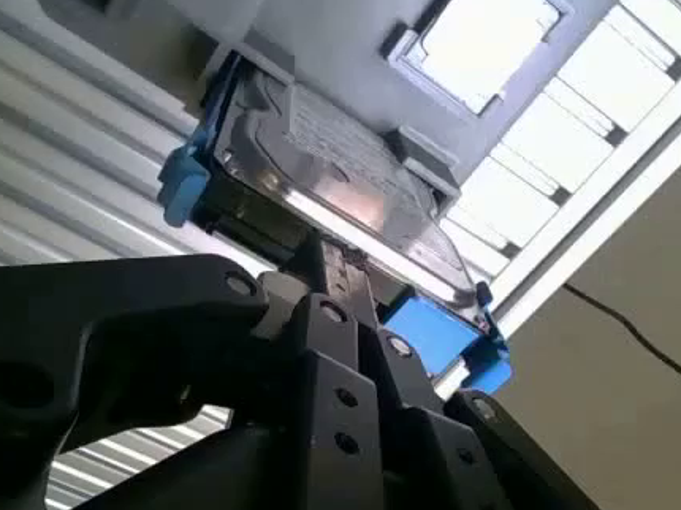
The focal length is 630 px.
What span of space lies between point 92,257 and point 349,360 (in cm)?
28.0

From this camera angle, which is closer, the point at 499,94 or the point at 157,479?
the point at 157,479

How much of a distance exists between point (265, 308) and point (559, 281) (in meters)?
0.30

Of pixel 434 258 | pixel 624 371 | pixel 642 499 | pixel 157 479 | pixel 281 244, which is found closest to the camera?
pixel 157 479

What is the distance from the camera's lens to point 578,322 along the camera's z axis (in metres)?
1.39

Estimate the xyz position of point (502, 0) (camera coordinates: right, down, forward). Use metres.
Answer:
(0.069, -0.108, 0.279)

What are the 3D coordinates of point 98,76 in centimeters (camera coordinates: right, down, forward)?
(-11.6, -8.5, 30.0)

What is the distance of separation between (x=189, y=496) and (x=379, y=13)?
0.26 metres

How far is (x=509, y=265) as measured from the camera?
0.36 m

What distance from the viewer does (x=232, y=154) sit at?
17.4 centimetres

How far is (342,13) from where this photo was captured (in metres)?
0.29

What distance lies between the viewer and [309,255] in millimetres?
151

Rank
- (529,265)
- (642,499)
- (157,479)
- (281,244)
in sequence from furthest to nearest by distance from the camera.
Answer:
(642,499) → (529,265) → (281,244) → (157,479)

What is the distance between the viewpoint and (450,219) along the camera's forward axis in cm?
35.0

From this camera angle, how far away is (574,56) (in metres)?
0.31

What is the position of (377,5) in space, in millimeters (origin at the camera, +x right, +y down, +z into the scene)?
(16, -110, 287)

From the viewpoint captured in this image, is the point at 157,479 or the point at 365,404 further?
the point at 365,404

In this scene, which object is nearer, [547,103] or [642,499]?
[547,103]

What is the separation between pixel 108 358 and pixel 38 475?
0.02 metres

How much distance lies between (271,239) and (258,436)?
0.10 meters

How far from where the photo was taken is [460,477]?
0.08m

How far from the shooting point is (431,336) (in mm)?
191

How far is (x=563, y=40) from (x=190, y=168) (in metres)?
0.21
